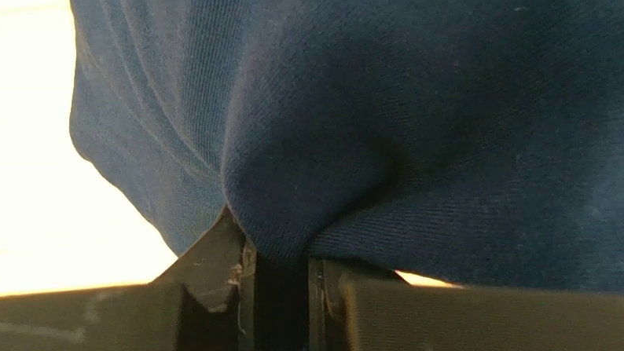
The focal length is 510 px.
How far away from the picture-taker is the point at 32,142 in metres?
0.301

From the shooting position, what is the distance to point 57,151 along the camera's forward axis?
301 millimetres

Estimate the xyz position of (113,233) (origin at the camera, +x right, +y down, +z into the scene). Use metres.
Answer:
(-0.125, 0.036, 0.317)

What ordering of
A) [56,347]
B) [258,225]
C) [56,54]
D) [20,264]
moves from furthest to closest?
[20,264] → [56,54] → [258,225] → [56,347]

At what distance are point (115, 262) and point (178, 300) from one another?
316 mm

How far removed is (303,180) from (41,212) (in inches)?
11.02

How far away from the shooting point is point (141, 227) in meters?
0.313

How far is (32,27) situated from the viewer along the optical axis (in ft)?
0.901

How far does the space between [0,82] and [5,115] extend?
0.020 meters

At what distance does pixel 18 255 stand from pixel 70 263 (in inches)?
1.46

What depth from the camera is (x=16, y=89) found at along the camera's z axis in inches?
11.38

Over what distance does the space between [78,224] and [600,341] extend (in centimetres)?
33.0

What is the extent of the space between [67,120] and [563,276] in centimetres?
27.9

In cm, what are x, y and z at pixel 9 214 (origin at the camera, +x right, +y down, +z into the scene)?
(-19.6, 2.5, 32.1)

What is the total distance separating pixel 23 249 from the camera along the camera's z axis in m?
0.329

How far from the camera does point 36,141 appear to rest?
0.985 feet

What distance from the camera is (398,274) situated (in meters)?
0.090

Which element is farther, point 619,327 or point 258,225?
point 258,225

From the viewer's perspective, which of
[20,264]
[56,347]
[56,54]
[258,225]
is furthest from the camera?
[20,264]

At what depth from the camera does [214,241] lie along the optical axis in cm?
9.8

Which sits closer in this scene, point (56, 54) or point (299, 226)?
point (299, 226)

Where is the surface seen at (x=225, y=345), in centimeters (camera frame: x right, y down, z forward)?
(-0.8, 1.6, 5.0)
